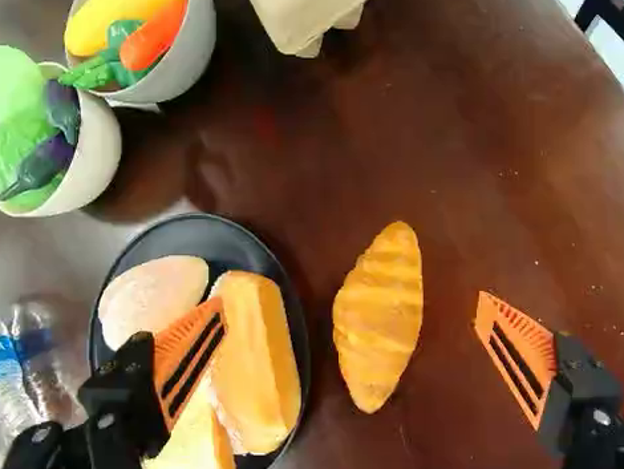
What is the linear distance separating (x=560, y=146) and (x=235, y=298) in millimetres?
272

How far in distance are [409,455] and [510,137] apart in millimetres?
260

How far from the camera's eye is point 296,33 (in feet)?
0.863

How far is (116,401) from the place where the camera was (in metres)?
0.114

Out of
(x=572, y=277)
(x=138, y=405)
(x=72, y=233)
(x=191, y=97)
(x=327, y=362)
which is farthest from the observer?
(x=72, y=233)

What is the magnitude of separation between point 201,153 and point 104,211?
150 millimetres

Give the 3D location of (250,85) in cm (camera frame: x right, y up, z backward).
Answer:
(-6.2, 15.3, -33.1)

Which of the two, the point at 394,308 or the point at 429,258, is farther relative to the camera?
the point at 429,258

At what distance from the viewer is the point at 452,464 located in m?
0.230

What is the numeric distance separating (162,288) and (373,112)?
24.1 centimetres

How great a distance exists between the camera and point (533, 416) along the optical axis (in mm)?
117

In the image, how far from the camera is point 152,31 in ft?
0.888

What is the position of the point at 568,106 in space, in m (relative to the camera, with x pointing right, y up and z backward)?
(0.193, 0.096, -0.212)

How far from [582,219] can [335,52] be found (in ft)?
0.828

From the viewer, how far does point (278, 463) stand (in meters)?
0.290

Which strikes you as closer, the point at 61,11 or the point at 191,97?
the point at 191,97

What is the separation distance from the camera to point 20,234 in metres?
0.468

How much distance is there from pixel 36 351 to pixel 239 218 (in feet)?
1.098

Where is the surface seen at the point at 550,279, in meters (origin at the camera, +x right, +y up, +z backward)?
(0.172, -0.033, -0.211)

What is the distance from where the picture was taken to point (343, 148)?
0.932 ft

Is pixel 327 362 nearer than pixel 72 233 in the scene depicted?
Yes

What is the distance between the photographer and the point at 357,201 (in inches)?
10.84

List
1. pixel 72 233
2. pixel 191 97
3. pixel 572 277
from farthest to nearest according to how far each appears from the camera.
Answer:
pixel 72 233 → pixel 191 97 → pixel 572 277
